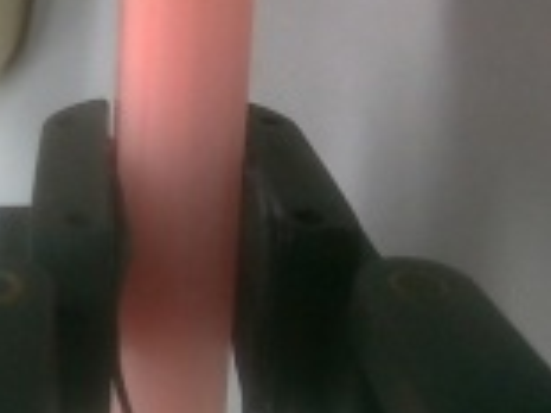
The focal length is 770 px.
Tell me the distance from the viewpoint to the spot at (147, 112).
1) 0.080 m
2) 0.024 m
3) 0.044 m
1)
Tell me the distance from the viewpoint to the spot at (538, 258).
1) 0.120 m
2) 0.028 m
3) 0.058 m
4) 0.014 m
1)
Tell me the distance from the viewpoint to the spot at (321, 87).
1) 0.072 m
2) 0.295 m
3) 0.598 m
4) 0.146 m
4)
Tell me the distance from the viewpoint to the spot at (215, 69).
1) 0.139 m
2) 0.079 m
2)
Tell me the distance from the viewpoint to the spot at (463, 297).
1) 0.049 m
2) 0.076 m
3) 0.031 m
2)
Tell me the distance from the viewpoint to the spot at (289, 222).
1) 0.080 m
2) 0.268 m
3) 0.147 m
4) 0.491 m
1)
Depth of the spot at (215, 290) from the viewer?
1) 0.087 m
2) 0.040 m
1)
